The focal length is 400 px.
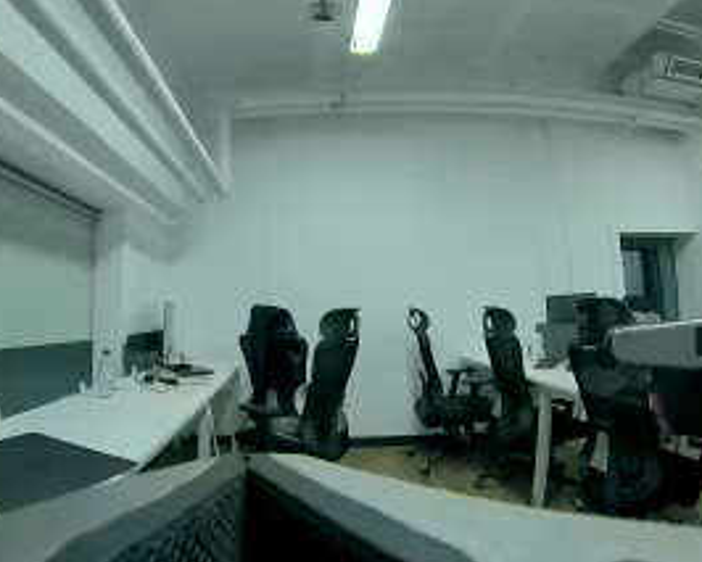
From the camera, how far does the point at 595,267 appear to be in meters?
3.611

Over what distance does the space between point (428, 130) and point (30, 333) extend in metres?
3.398

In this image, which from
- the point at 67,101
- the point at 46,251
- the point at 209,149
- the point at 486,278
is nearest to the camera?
the point at 67,101

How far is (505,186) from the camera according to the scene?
3.550 m

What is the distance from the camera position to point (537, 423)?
2.275 meters

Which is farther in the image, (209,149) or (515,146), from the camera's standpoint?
(515,146)

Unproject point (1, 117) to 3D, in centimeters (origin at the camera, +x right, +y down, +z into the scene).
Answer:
(-124.1, -61.2, 102.3)

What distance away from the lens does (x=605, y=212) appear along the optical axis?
367.8 cm

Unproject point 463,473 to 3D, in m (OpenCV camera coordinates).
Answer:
(0.821, 1.328, 2.728)

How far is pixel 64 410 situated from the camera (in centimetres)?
123.8

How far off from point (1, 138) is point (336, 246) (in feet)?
8.430

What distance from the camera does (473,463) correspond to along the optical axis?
9.507 ft

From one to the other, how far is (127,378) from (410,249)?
7.816 feet

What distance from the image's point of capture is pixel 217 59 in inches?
112.30

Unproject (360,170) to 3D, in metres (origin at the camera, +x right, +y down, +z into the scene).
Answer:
(0.100, -0.948, 3.409)

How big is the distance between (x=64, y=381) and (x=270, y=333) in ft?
4.377

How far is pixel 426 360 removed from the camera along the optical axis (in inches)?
114.57

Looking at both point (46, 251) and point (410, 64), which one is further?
point (410, 64)

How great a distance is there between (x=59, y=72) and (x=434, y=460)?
3261 mm

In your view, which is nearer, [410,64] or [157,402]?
[157,402]

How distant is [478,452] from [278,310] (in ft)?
6.355

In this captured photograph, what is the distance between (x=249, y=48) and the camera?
9.170 ft

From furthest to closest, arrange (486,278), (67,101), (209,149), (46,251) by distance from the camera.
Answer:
(486,278), (209,149), (46,251), (67,101)
